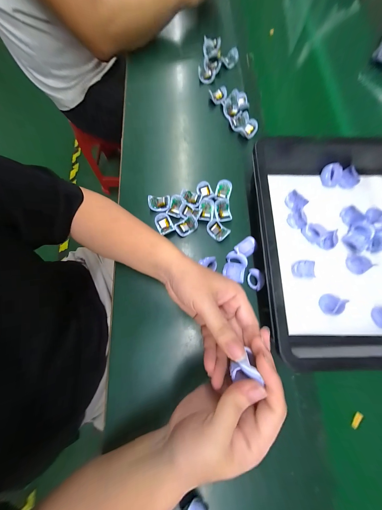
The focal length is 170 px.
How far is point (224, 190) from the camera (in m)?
0.346
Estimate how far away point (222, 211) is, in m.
0.339
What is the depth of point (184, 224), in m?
0.327
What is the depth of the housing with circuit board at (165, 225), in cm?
34.0
